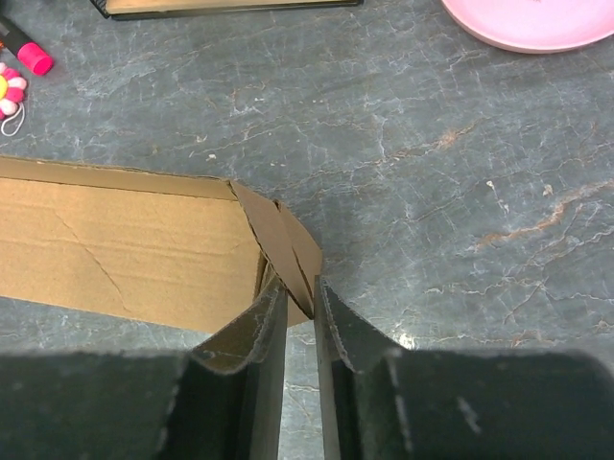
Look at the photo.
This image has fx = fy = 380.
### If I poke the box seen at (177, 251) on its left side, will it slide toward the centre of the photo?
Yes

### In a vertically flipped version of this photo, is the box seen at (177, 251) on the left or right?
Left

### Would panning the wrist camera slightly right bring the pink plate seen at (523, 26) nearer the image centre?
Yes

